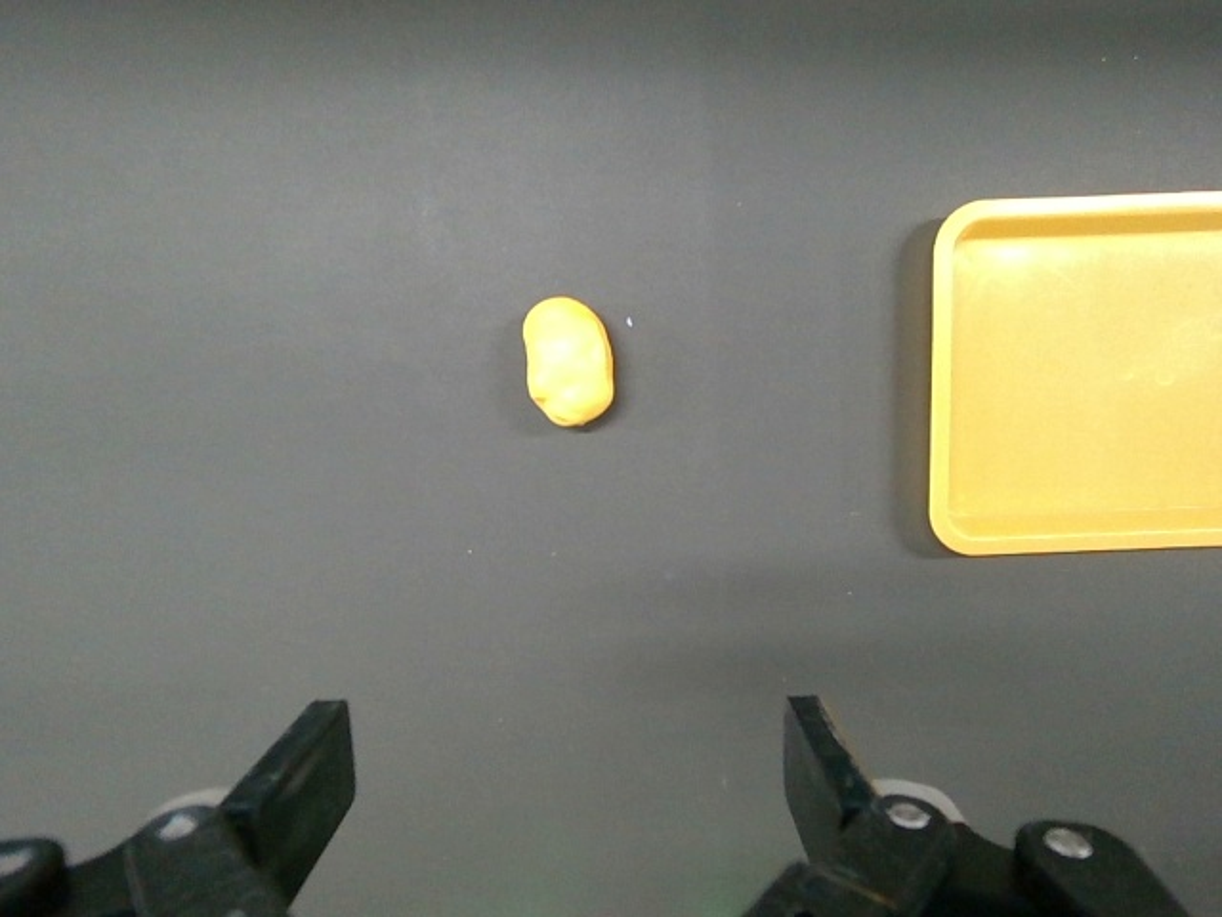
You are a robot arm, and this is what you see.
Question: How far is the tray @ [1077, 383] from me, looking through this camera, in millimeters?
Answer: 572 millimeters

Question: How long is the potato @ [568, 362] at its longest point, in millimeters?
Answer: 94 millimeters

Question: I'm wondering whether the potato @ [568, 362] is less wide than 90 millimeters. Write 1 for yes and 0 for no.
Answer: 1

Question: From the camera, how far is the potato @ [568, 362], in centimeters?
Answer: 52.7 centimeters

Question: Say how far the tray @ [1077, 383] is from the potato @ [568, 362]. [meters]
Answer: 0.396 meters

